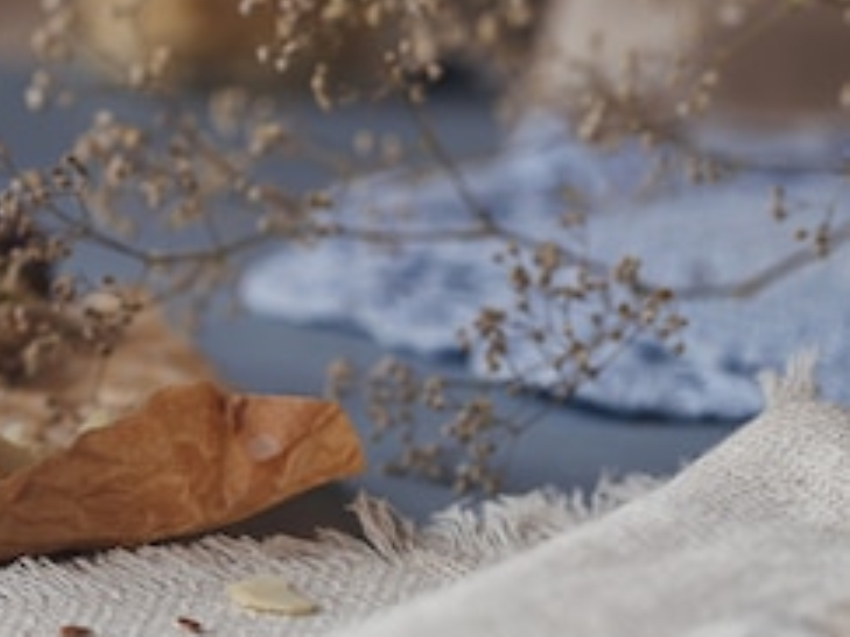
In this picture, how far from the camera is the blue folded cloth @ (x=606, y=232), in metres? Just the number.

0.940

